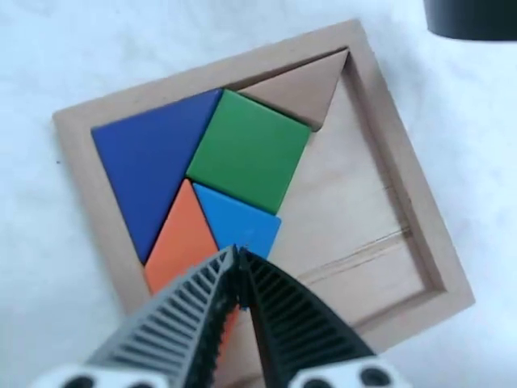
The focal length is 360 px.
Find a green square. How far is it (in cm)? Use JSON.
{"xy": [250, 149], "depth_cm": 13.8}
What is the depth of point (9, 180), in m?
0.134
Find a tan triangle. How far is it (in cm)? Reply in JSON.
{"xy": [300, 85], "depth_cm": 14.4}
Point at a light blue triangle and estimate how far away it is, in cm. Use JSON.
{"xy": [237, 220], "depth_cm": 13.5}
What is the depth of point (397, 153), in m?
0.148
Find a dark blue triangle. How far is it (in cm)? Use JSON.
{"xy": [150, 166], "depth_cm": 13.2}
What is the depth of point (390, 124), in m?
0.149
